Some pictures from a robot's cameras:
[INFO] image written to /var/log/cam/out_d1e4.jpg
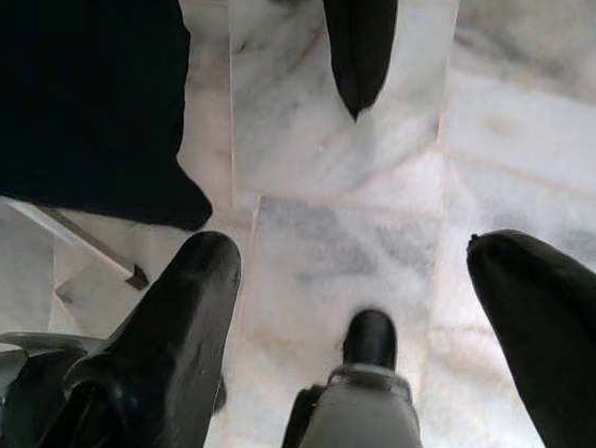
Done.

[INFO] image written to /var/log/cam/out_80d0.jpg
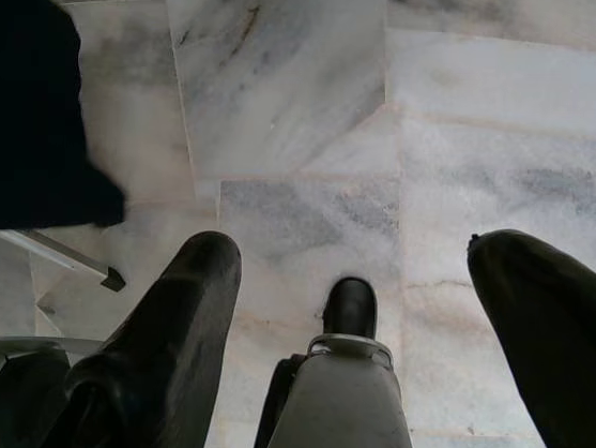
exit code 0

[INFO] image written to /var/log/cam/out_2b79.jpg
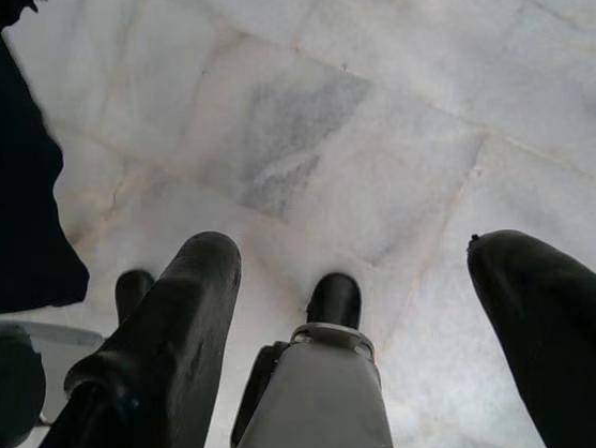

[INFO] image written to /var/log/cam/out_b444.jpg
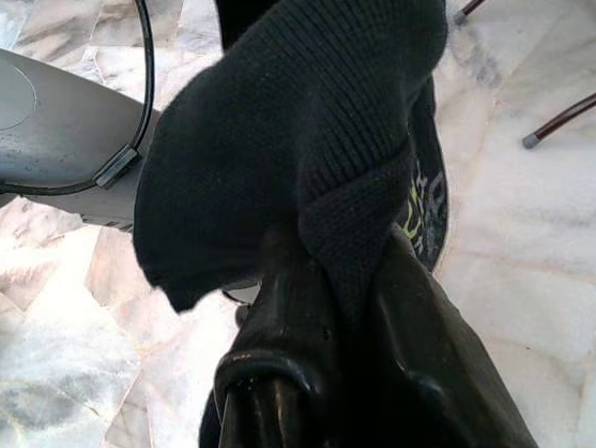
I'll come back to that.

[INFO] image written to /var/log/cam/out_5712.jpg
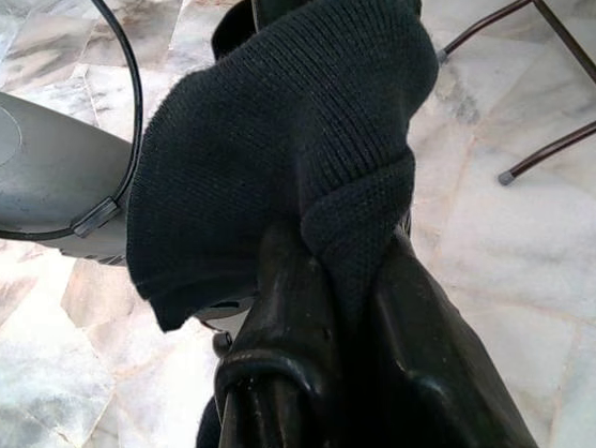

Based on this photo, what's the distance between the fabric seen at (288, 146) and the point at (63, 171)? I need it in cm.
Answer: My estimate is 21.1 cm.
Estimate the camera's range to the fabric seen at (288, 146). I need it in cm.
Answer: Roughly 8.0 cm from the viewpoint.
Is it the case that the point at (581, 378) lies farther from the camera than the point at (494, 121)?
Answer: Nope
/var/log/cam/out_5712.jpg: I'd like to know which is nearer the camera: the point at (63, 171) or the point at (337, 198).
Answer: Looks like the point at (337, 198).
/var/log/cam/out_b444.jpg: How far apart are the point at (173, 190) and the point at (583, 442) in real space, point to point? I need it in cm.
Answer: approx 78.9 cm
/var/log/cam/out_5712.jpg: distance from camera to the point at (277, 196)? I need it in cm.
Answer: 9.3 cm or so.
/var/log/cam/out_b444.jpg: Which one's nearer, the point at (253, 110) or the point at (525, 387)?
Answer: That would be the point at (253, 110).
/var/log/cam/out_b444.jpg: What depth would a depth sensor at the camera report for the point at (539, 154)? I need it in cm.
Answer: About 88.1 cm.
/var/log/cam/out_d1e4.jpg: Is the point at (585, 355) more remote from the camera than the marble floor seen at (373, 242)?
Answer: Nope
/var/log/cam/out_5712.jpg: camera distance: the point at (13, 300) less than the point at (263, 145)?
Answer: Nope
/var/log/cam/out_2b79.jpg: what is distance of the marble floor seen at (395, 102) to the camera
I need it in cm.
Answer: Around 63.1 cm.
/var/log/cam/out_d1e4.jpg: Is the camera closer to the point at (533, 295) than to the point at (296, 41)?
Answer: Yep
